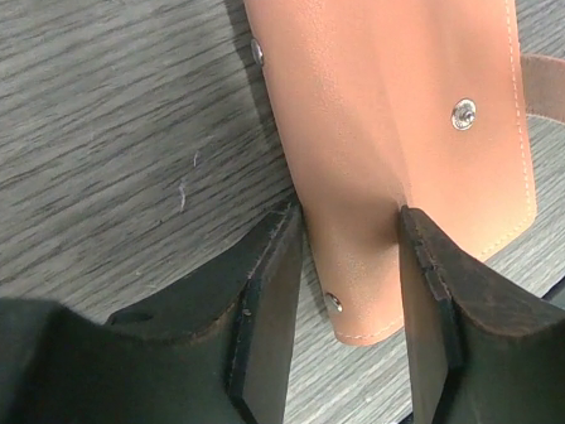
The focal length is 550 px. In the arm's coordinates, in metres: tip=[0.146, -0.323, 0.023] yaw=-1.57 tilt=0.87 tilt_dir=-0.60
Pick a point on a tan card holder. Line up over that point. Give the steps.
Tan card holder: at (406, 86)
Spot straight below the gripper: (345, 218)
Gap right in the image ≈ 0.011 m
Gap up in the image ≈ 0.037 m
Image right, in the arm's axes = (cos(yaw), sin(yaw)) = (cos(-1.57), sin(-1.57)) = (0.001, -1.000)
Image up, in the arm's axes = (-sin(yaw), cos(yaw)) = (1.000, 0.001)
Move = gap right × image right + gap up × image up = 0.011 × (0.001, -1.000) + 0.037 × (1.000, 0.001) = (0.037, -0.011) m
Goal = tip + move = (0.146, -0.323) + (0.037, -0.011) = (0.183, -0.334) m
Distance to move = √(0.037² + (-0.011)²) = 0.039 m
Lined up already (within 0.02 m)? 0.039 ≥ 0.02, so no
